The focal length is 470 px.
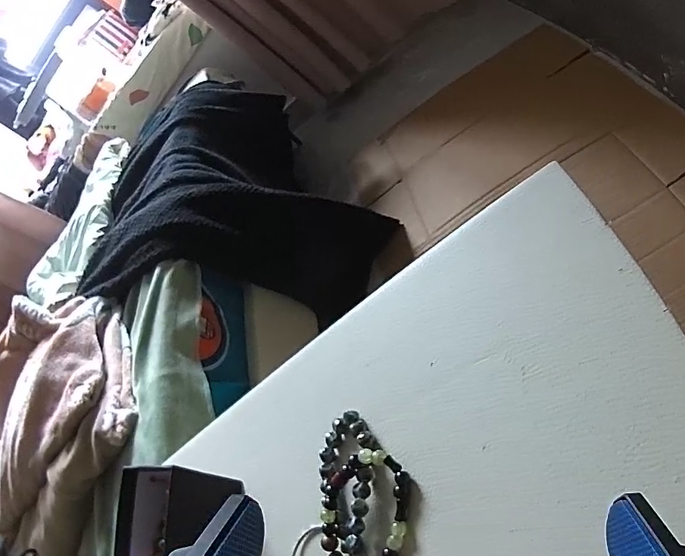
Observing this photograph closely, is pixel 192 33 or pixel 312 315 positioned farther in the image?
pixel 192 33

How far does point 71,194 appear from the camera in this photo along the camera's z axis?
1.65 m

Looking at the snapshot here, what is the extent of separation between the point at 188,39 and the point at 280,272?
1072mm

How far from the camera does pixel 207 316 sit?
0.69m

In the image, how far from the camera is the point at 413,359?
250 mm

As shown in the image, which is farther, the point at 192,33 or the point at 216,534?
the point at 192,33

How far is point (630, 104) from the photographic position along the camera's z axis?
739 mm

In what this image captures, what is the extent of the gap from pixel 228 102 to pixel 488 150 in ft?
2.09

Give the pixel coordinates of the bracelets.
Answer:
[365,502]

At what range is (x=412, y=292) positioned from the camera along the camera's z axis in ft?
0.89

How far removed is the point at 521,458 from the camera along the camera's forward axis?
0.18 metres

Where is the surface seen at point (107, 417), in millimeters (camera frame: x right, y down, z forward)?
(-297, 153, 506)

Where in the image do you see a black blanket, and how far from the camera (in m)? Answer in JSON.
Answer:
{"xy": [228, 207], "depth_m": 0.786}

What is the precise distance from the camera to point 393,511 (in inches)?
8.45

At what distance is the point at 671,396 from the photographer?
0.470 feet

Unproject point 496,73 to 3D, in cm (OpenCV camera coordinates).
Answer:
(35.8, -53.6, 106.2)

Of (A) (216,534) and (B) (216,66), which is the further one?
(B) (216,66)

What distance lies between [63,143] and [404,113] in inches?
69.79

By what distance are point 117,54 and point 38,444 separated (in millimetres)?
2075
